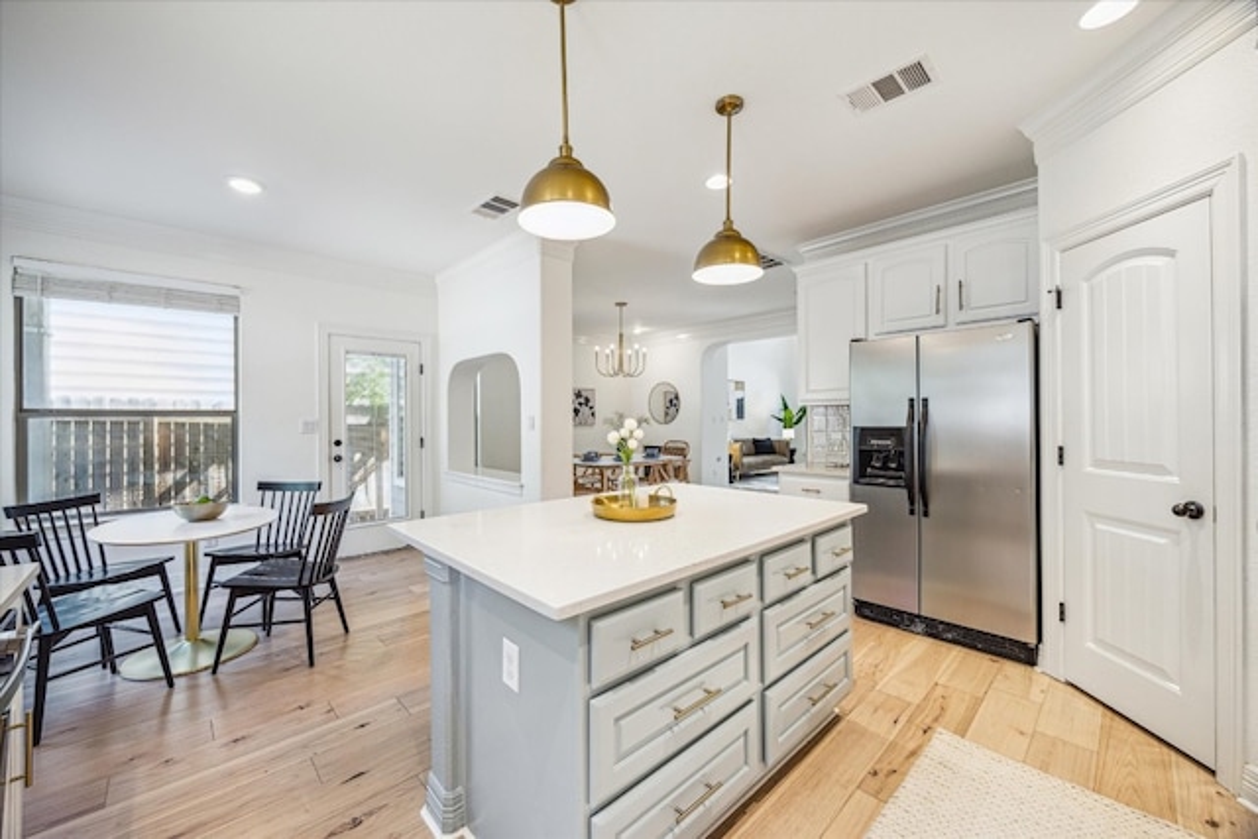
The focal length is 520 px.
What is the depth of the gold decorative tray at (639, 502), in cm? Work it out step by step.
Edges: (591, 505), (676, 503)
Actual span ≈ 32.4 cm
Span in the image = √((676 − 591)² + (505 − 503)²) = 85 px
Depth = focal length × actual span ÷ span in the image = 520 × 32.4 ÷ 85 = 198.2 cm
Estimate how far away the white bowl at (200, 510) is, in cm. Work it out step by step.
Edges: (172, 507), (227, 507)
Actual span ≈ 29.1 cm
Span in the image = 227 − 172 = 55 px
Depth = focal length × actual span ÷ span in the image = 520 × 29.1 ÷ 55 = 275.1 cm
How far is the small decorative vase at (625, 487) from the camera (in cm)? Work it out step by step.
Edges: (627, 463), (626, 506)
Actual span ≈ 16.7 cm
Span in the image = √((627 − 626)² + (506 − 463)²) = 43 px
Depth = focal length × actual span ÷ span in the image = 520 × 16.7 ÷ 43 = 202.0 cm
